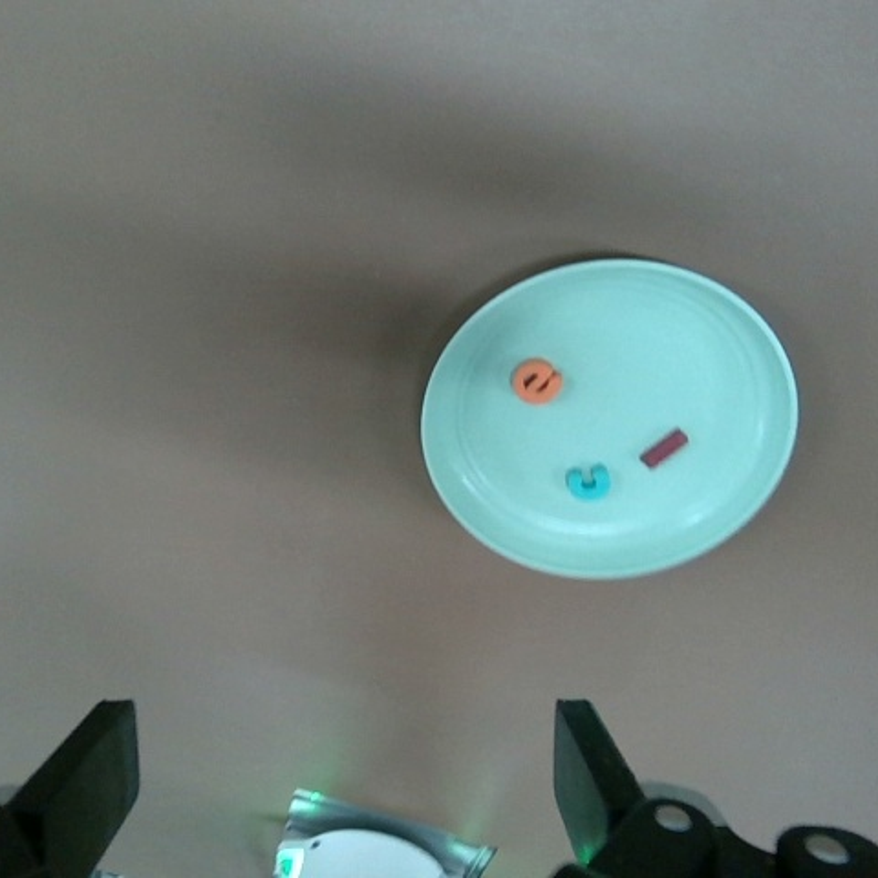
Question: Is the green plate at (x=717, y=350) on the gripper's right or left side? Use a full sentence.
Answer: The green plate at (x=717, y=350) is positioned to the gripper's right.

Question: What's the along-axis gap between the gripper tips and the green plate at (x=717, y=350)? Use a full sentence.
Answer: The along-axis distance from the fingertips to the green plate at (x=717, y=350) works out to 8.4 in.

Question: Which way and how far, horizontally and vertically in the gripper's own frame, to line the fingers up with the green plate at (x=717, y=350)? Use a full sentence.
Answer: The sideways and vertical offset from the gripper's axis to the green plate at (x=717, y=350) is 7.1 in right and 3.7 in up.

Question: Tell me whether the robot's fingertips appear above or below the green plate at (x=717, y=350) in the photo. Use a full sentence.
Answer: The robot's fingertips appear below the green plate at (x=717, y=350) in the photo.

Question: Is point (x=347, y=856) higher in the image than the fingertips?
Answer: No.

